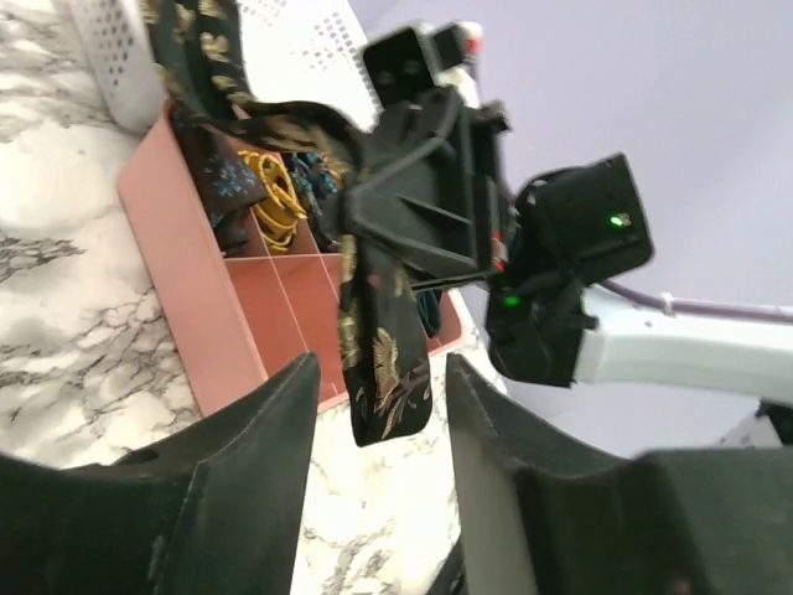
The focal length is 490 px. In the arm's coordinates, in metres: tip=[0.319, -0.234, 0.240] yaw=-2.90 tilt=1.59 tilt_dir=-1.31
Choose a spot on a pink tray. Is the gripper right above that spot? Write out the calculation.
Pink tray: pixel (263, 322)
Going straight down, the gripper lands at: (64, 516)
Offset right in the picture ≈ 0.065 m
Offset up in the picture ≈ 0.151 m
Picture right, in the arm's axes = (cos(yaw), sin(yaw)) = (cos(-2.90), sin(-2.90)) = (-0.971, -0.239)
Picture up, in the arm's axes = (-sin(yaw), cos(yaw)) = (0.239, -0.971)
Move = offset right · picture right + offset up · picture up = 0.065 · (-0.971, -0.239) + 0.151 · (0.239, -0.971) = (-0.027, -0.162) m
New position = tip + move = (0.319, -0.234) + (-0.027, -0.162) = (0.292, -0.396) m
Length of the move = √((-0.027)² + (-0.162)²) = 0.164 m
Lined up (within 0.02 m)? 0.164 ≥ 0.02, so no
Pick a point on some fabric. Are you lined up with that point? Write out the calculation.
Fabric: pixel (193, 34)
Going straight down, the gripper lands at: (64, 516)
Offset right in the picture ≈ -0.086 m, after correcting for the viewing angle (in raw pixels, the point is right of the landing spot)
Offset up in the picture ≈ 0.207 m
Picture right, in the arm's axes = (cos(yaw), sin(yaw)) = (cos(-2.90), sin(-2.90)) = (-0.971, -0.239)
Picture up, in the arm's axes = (-sin(yaw), cos(yaw)) = (0.239, -0.971)
Move = offset right · picture right + offset up · picture up = -0.086 · (-0.971, -0.239) + 0.207 · (0.239, -0.971) = (0.133, -0.180) m
New position = tip + move = (0.319, -0.234) + (0.133, -0.180) = (0.452, -0.414) m
Length of the move = √(0.133² + (-0.180)²) = 0.224 m
Lined up (within 0.02 m)? 0.224 ≥ 0.02, so no
